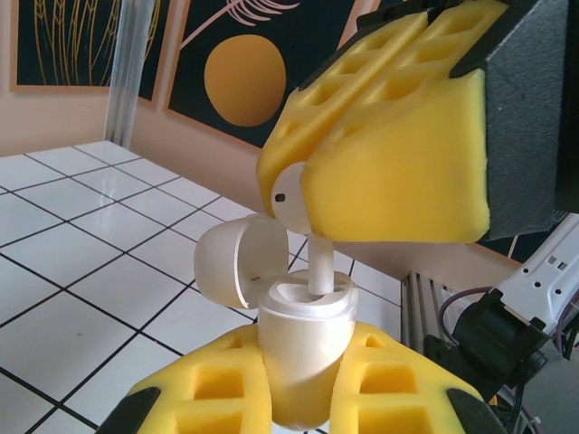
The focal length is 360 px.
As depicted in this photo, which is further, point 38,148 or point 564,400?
point 38,148

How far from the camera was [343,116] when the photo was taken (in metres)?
0.077

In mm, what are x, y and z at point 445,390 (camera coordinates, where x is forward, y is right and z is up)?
(62, 28, -30)

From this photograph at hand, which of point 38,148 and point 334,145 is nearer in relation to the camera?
point 334,145

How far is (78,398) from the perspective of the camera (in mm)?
300

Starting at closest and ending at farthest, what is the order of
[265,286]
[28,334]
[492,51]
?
1. [492,51]
2. [265,286]
3. [28,334]

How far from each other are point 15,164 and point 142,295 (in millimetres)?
357

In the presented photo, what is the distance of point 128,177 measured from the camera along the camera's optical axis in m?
0.674

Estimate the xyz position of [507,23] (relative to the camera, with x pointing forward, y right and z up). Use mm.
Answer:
(66, 41, 37)

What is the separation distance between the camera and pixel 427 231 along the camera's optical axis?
7.3 centimetres

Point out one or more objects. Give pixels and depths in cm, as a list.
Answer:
- charging case (303, 339): 7.1 cm
- bench (72, 271): 42.2 cm
- white earbud (294, 192): 7.5 cm

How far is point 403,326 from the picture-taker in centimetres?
56.3

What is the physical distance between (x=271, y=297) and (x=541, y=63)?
0.237 feet

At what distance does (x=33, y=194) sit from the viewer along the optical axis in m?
0.524

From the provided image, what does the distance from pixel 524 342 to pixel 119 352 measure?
412 millimetres

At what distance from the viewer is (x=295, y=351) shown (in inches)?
2.82

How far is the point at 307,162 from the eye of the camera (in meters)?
0.071

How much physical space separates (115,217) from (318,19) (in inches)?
19.58
